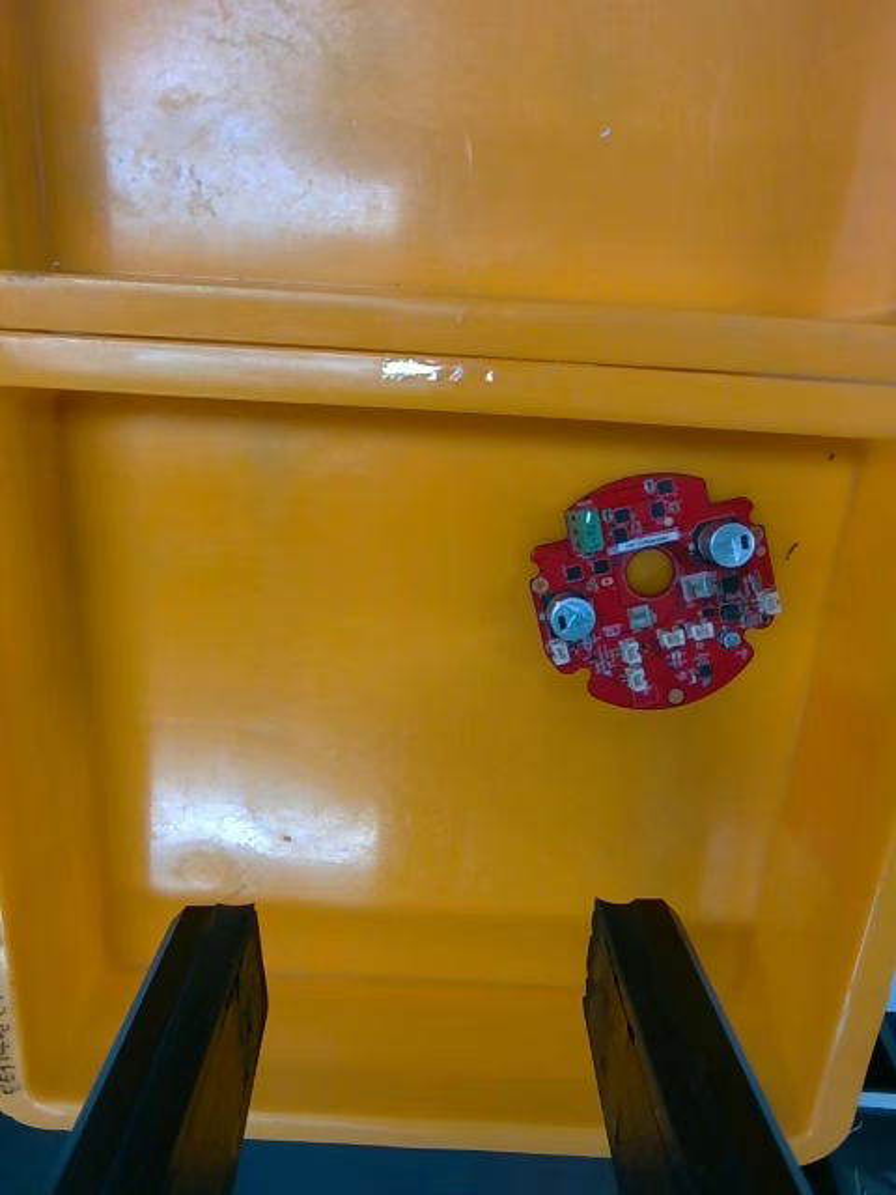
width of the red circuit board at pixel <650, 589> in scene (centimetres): 9.1
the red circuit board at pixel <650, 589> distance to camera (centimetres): 28.3
